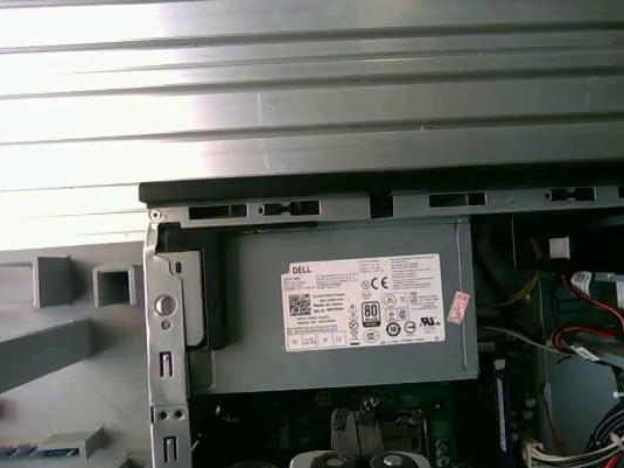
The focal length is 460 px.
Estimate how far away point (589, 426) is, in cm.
37.6
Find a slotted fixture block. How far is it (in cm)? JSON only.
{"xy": [51, 277], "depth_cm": 34.7}
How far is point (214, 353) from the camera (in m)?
0.220
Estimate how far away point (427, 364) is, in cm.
22.3
